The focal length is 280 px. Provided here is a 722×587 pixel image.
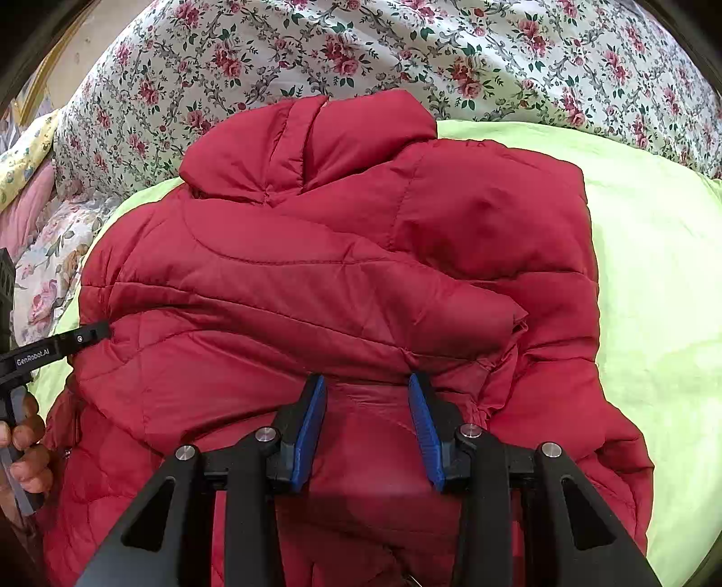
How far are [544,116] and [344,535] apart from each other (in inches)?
16.67

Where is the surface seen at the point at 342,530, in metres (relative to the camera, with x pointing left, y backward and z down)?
(0.008, -0.073, 0.076)

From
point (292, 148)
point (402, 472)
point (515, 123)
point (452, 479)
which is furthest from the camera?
point (515, 123)

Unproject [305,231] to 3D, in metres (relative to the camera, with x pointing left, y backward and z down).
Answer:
(0.029, -0.130, -0.038)

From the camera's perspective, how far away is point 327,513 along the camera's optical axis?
75 mm

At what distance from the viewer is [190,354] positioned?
0.116 m

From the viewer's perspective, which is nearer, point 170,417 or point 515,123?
point 170,417

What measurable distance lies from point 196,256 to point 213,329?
41 mm

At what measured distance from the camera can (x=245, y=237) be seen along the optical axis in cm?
12.9

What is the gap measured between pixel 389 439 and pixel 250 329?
0.250 feet

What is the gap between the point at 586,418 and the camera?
0.250 ft

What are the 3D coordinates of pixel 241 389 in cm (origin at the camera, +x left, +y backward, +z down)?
(5.4, -10.9, 3.5)

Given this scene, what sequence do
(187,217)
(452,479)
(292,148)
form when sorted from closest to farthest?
(452,479), (187,217), (292,148)

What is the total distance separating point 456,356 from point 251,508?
0.290 feet

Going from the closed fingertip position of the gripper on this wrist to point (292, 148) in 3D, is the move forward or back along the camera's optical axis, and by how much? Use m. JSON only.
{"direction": "forward", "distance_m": 0.077}

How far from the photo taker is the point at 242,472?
0.186 ft

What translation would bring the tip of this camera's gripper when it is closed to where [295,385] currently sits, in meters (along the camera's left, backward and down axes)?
(0.032, 0.014, -0.003)

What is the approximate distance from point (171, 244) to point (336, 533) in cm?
16.7

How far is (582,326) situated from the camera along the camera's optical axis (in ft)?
0.306

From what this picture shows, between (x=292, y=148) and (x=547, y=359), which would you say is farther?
(x=292, y=148)

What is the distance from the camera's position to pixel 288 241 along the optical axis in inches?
4.91

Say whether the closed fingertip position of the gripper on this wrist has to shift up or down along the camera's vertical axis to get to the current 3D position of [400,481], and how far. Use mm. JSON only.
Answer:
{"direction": "down", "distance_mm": 22}

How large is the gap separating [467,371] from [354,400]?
4.8 centimetres

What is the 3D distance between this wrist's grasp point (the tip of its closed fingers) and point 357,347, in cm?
2.8

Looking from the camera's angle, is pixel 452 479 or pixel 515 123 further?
pixel 515 123

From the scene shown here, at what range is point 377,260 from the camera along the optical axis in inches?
4.49

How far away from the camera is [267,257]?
12.1 centimetres
